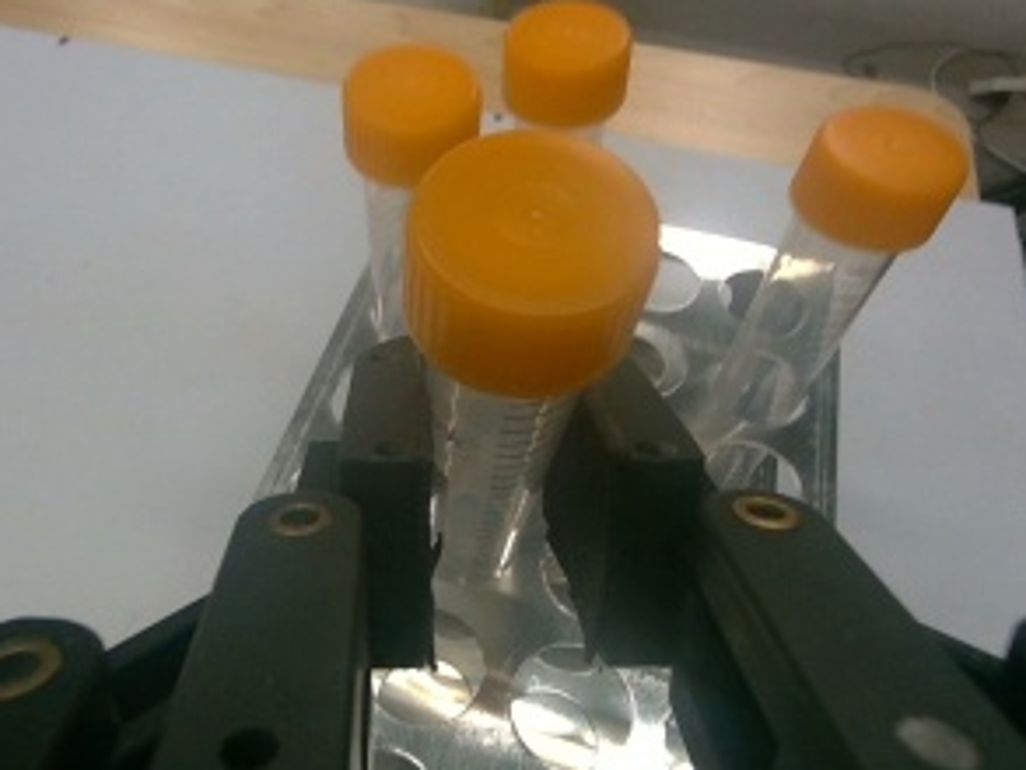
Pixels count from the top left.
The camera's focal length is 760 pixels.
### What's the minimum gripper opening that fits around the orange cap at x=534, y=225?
Around 2.0 cm

